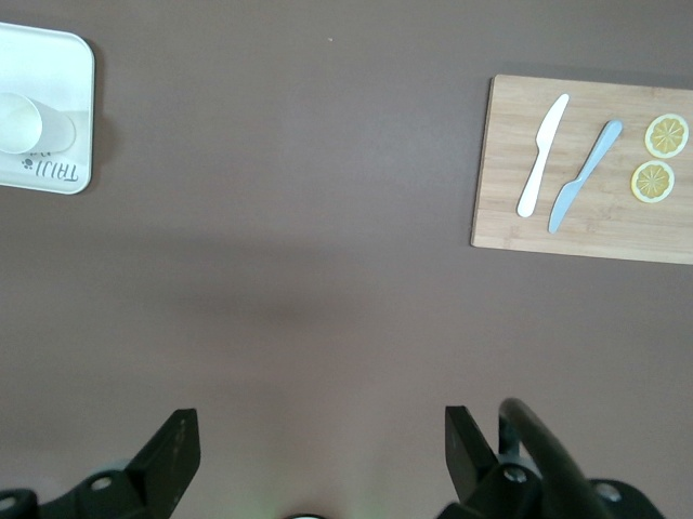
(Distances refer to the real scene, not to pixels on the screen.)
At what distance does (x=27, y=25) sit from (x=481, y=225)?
694 millimetres

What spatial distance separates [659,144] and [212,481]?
0.86 m

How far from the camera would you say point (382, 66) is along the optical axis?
0.58 m

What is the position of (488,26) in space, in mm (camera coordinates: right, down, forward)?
(192, -322, 569)

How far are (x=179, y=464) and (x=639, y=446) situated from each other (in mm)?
786

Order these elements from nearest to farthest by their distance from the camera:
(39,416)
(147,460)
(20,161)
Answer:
(147,460) → (20,161) → (39,416)

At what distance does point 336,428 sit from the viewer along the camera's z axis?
67.3cm

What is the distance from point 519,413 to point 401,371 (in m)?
0.56

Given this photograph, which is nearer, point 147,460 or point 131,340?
point 147,460

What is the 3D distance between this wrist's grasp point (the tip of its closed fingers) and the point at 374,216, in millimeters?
471

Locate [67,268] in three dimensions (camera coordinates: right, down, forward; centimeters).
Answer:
(-43.0, 1.1, 63.5)

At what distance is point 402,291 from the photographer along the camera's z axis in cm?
63.3

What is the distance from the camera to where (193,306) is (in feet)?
2.11

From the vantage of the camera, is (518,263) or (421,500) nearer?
(518,263)

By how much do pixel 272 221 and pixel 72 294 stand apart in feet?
1.10

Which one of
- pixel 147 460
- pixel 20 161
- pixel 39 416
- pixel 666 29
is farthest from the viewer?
pixel 39 416

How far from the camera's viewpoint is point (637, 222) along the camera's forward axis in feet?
1.97

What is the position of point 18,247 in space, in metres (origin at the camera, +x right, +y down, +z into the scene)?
(-0.502, -0.022, 0.631)

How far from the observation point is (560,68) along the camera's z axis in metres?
0.58

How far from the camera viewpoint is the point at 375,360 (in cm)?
65.3

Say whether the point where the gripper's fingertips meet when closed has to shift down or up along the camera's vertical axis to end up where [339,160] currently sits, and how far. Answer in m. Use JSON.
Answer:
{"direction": "up", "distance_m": 0.205}

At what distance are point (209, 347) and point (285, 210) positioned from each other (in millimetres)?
247

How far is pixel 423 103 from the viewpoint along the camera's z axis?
587 mm

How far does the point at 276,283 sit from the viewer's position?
634 millimetres

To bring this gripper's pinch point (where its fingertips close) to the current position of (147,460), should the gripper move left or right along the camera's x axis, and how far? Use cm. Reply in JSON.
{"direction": "left", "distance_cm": 4.5}

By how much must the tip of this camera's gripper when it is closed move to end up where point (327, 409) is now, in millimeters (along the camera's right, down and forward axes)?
(-23, 177, 504)

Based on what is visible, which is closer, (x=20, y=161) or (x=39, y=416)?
(x=20, y=161)
